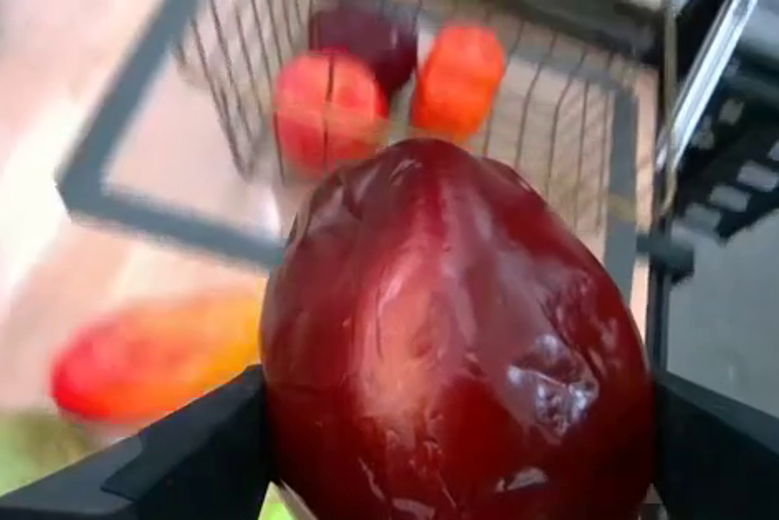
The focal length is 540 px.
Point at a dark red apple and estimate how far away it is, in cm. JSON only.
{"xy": [458, 380], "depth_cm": 7.5}
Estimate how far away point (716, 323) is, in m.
1.462
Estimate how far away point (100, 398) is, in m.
0.270
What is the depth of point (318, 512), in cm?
8.3
